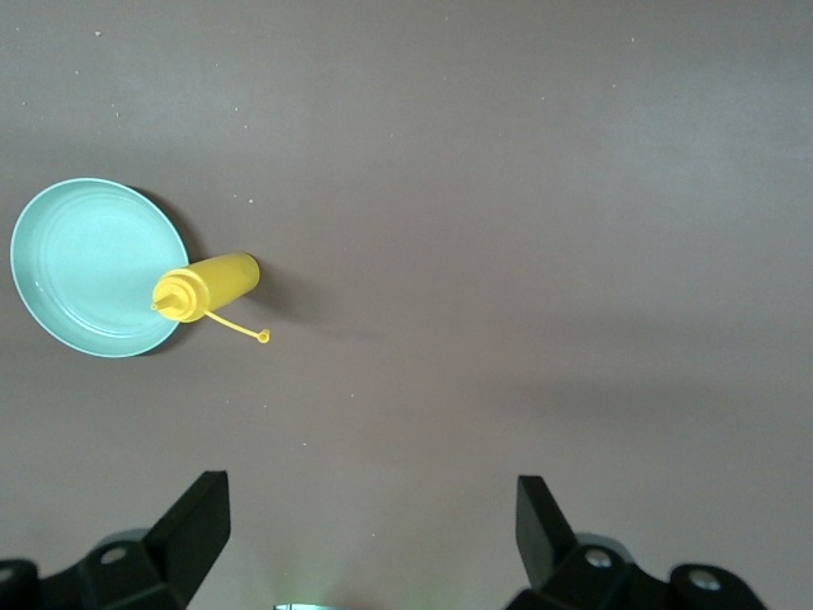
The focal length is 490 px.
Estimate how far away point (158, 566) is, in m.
0.111
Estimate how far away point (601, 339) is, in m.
0.558
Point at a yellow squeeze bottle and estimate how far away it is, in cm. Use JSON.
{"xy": [187, 292], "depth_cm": 40.9}
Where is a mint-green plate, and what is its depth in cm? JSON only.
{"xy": [94, 244], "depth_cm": 55.1}
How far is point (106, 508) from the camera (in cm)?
63.4
